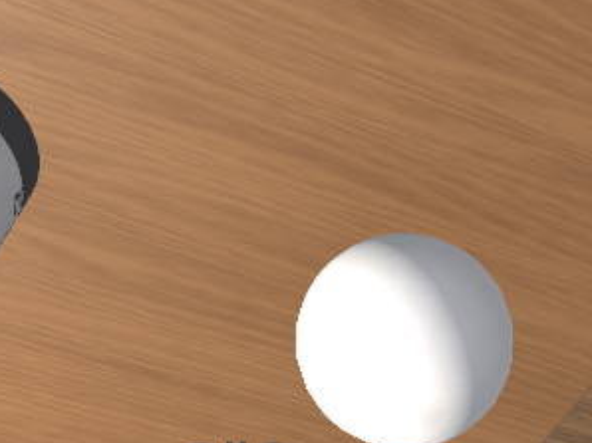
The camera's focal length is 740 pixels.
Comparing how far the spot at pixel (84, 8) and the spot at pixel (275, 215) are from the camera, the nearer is the spot at pixel (84, 8).
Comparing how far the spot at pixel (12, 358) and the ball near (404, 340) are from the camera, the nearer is the ball near (404, 340).
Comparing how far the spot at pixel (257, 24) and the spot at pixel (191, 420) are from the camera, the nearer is the spot at pixel (257, 24).
